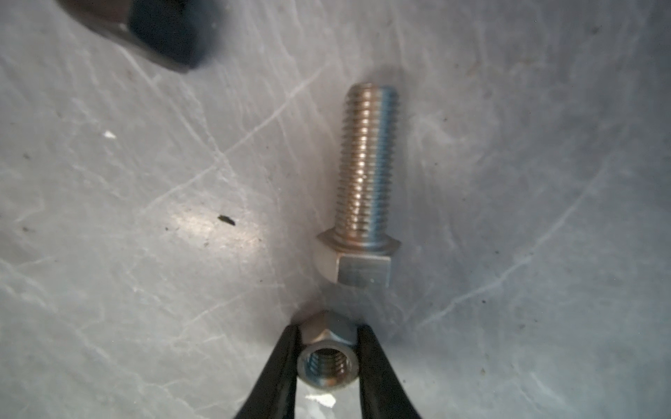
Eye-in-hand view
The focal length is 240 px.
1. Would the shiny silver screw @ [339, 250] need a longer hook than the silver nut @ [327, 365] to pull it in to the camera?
No
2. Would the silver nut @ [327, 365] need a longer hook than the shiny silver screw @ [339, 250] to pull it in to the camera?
Yes
